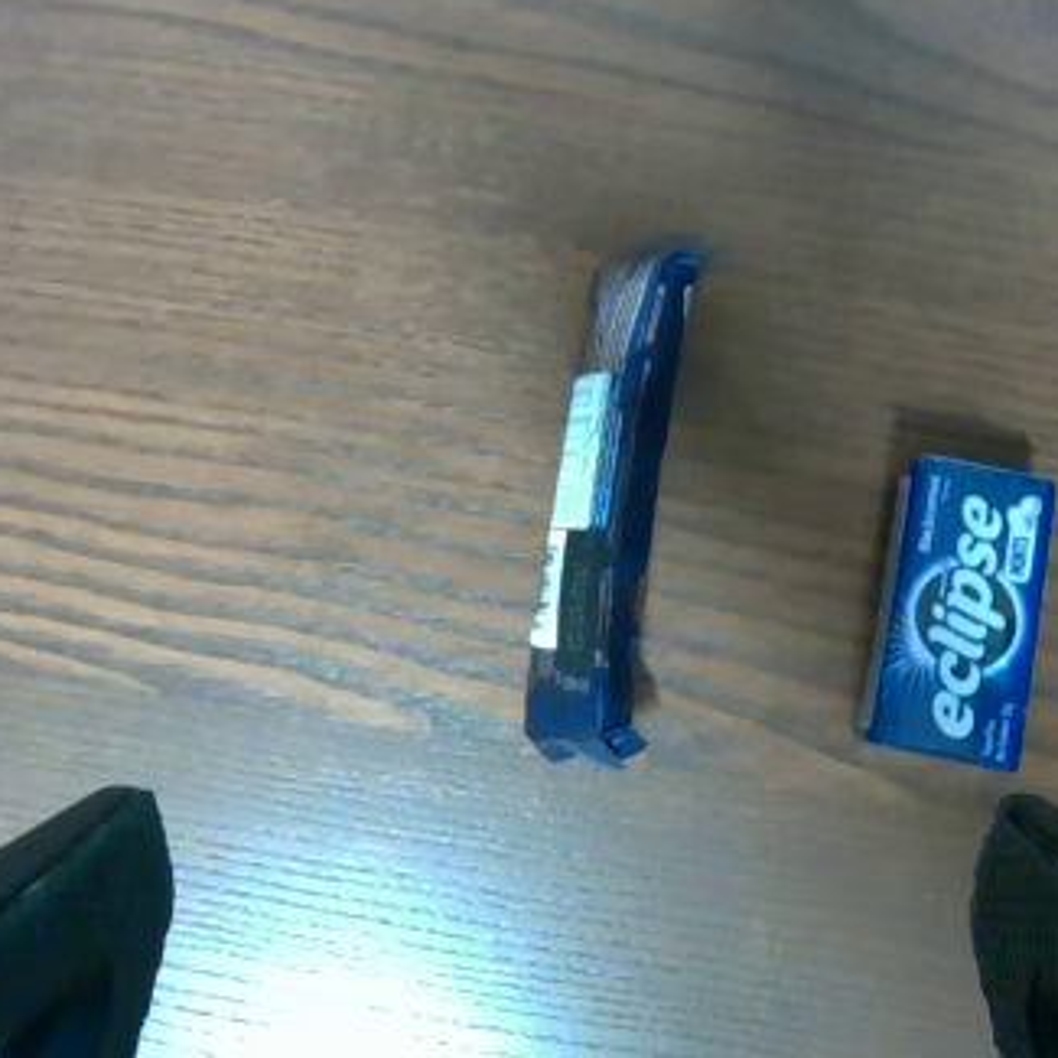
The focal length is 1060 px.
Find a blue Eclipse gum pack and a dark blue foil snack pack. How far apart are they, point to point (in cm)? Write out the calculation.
Blue Eclipse gum pack: at (965, 581), depth ≈ 27.2 cm
Dark blue foil snack pack: at (590, 613), depth ≈ 26.5 cm
Difference across the image ≈ 9.7 cm
Depth difference = 27.2 − 26.5 = 0.7 cm
Total distance = √(difference across the image² + depth difference²) = √(9.7² + 0.7²) = 9.7 cm
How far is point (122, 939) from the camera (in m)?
0.088
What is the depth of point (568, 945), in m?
0.278
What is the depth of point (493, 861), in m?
0.282
